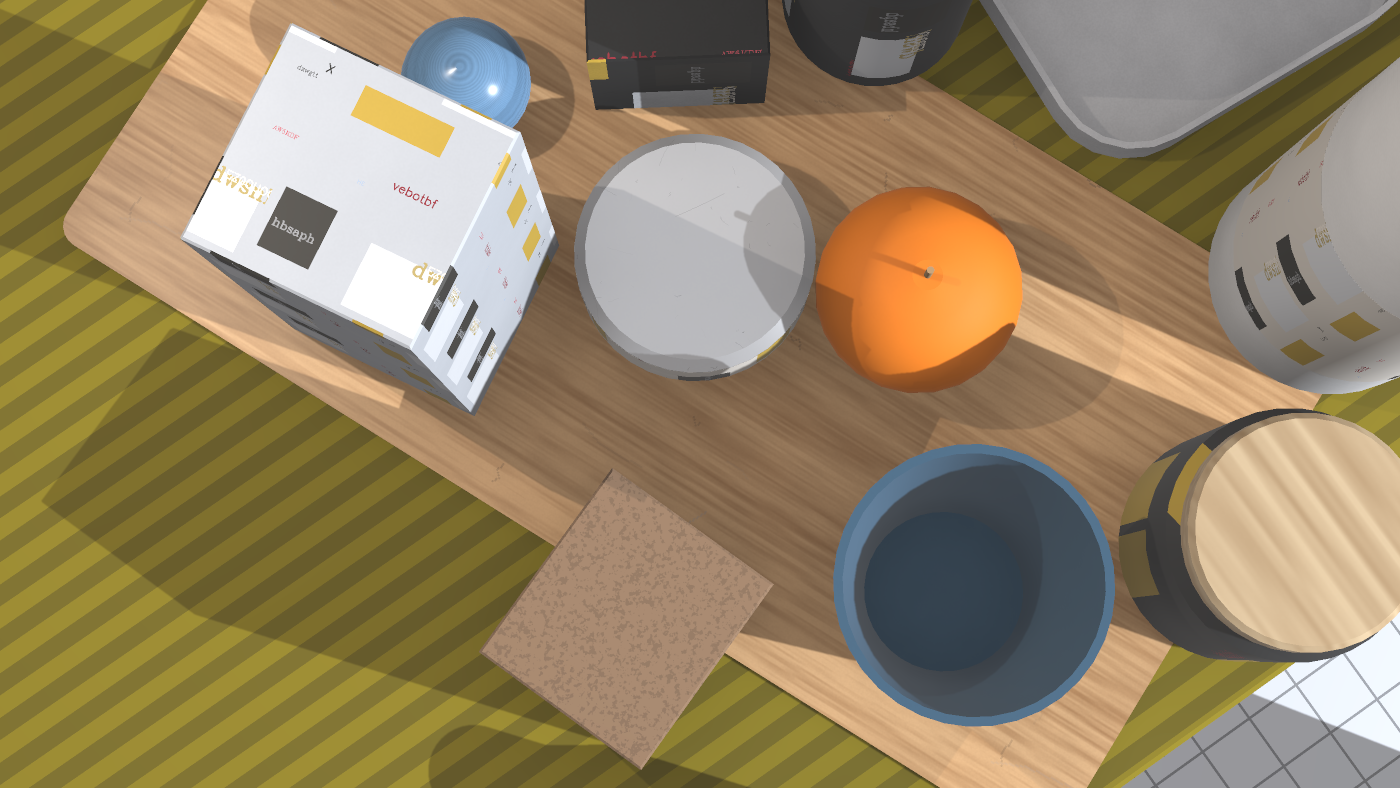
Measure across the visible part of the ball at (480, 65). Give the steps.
Physical span: about 4.3 cm
Edges: (419, 36), (530, 89)
Span in the image = sqrt((530 - 419)^2 + (89 - 36)^2) = 123 px
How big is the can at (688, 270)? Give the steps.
Physical span: about 8.7 cm
Edges: (655, 373), (732, 140)
Span in the image = sqrt((732 - 655)^2 + (373 - 140)^2) = 245 px
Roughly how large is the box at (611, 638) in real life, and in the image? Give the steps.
Physical span: about 7.2 cm
Edges: (560, 710), (693, 526)
Span in the image = sqrt((693 - 560)^2 + (710 - 526)^2) = 227 px
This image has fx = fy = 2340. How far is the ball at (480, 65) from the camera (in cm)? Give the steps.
Distance from the camera = focal length * physical span / span in the image = 2340 * 4.3 / 123 = 81.8 cm
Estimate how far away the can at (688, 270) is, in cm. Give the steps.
Distance from the camera = focal length * physical span / span in the image = 2340 * 8.7 / 245 = 83.1 cm
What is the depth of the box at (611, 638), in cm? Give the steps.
Distance from the camera = focal length * physical span / span in the image = 2340 * 7.2 / 227 = 74.2 cm
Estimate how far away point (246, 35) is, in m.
0.862
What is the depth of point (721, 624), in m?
0.742
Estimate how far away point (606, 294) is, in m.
0.817
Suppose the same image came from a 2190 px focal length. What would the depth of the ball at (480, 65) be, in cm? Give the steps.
Distance from the camera = focal length * physical span / span in the image = 2190 * 4.3 / 123 = 76.6 cm
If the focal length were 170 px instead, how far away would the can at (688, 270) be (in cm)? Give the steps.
Distance from the camera = focal length * physical span / span in the image = 170 * 8.7 / 245 = 6.0 cm
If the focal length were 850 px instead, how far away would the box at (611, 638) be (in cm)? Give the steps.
Distance from the camera = focal length * physical span / span in the image = 850 * 7.2 / 227 = 27.0 cm
